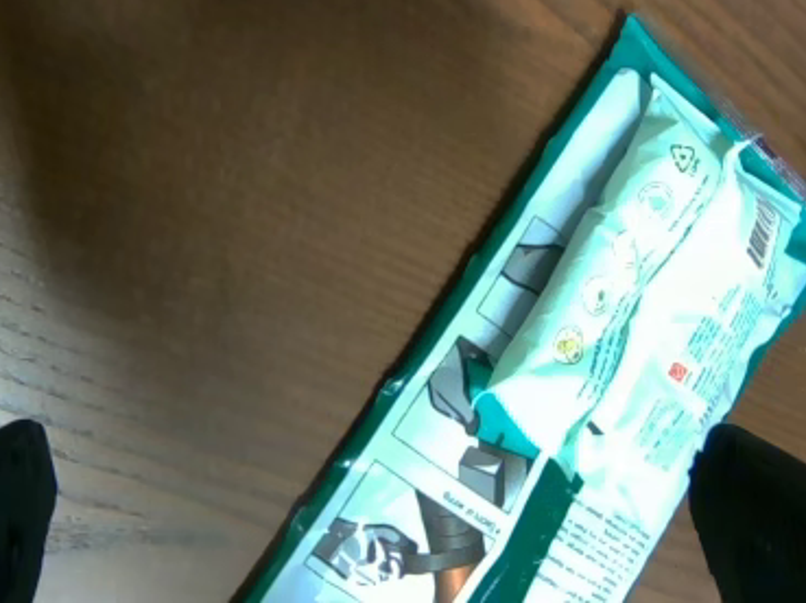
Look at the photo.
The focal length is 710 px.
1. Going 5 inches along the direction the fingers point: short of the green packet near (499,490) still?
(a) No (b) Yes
(a) No
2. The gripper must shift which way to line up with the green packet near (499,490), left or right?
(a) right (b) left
(a) right
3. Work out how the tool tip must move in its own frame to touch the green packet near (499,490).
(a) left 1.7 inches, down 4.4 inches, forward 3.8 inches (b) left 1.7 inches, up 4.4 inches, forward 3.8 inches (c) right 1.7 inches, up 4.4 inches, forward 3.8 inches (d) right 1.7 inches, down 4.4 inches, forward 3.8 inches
(d) right 1.7 inches, down 4.4 inches, forward 3.8 inches
